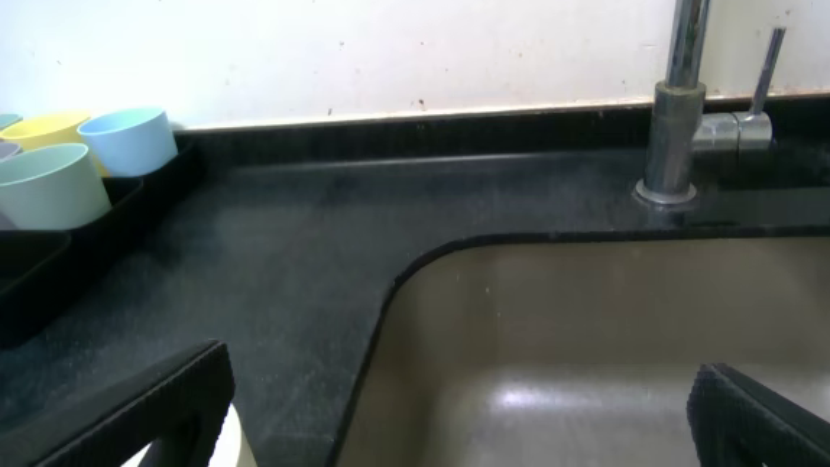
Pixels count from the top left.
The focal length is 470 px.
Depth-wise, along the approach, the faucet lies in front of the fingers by 273 mm.
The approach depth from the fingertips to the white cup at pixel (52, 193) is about 220 mm.
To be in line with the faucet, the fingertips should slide 150 mm right.
